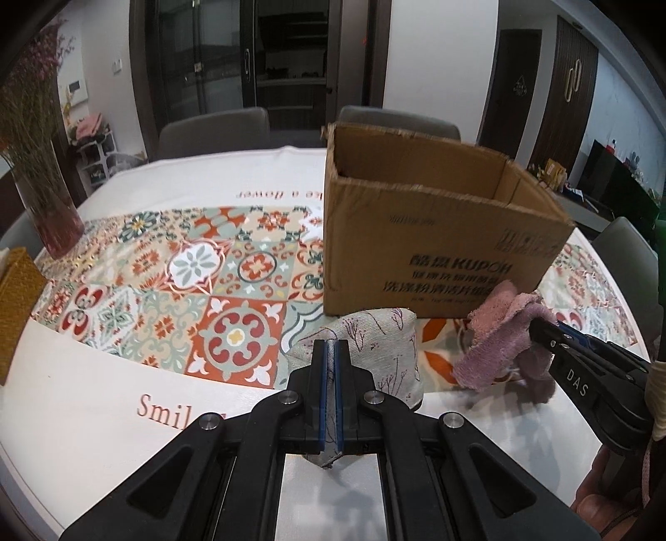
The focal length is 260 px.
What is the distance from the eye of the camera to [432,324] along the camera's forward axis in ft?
0.857

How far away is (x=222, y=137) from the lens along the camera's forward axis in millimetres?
601

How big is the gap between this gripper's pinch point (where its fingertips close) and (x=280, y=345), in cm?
12.4

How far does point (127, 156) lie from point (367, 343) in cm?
199.1

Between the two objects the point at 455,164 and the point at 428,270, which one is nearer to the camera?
the point at 428,270

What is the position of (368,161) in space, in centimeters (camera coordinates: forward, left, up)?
(27.4, -4.5, 14.2)

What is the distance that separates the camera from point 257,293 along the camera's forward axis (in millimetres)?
284

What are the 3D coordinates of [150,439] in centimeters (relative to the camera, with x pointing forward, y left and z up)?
(16.1, 16.7, -14.6)

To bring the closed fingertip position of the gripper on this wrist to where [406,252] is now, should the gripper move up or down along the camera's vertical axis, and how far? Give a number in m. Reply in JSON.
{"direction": "up", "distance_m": 0.058}

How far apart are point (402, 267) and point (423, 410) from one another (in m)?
0.130

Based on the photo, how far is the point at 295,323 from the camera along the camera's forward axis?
0.848 feet

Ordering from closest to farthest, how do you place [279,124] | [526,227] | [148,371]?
[526,227], [148,371], [279,124]

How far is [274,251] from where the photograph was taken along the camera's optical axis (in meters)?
0.331

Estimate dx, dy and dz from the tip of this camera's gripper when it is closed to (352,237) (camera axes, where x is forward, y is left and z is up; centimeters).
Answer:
(5.0, -1.6, 6.7)

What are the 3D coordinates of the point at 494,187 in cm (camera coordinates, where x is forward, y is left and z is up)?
(27.9, -22.4, 13.0)

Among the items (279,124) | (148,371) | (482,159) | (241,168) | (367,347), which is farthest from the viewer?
(279,124)

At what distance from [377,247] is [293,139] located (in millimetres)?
3124

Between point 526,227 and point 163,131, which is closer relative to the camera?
point 526,227

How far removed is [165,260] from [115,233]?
0.209 meters

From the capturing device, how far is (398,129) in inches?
23.72

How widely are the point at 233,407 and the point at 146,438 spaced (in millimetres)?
102

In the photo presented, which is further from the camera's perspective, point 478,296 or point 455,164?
point 455,164

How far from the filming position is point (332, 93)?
1289 mm

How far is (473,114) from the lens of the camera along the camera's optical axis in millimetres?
1064

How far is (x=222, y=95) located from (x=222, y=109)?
0.103 metres

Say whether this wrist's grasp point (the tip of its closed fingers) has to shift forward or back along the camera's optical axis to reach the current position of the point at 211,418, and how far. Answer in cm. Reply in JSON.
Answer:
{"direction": "back", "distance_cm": 7.1}

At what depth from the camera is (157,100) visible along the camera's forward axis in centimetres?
110.5
